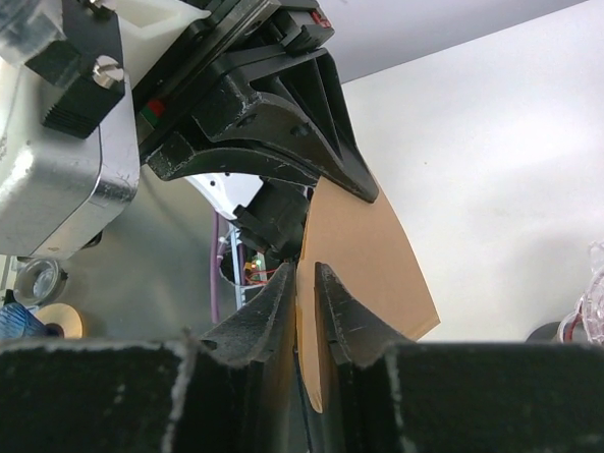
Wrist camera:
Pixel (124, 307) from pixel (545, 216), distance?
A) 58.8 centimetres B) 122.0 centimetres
A)
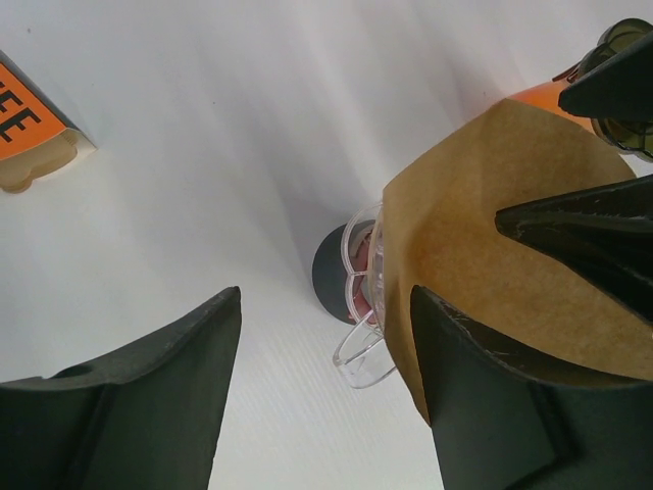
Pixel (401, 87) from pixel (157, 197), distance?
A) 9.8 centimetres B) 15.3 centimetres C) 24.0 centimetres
C)
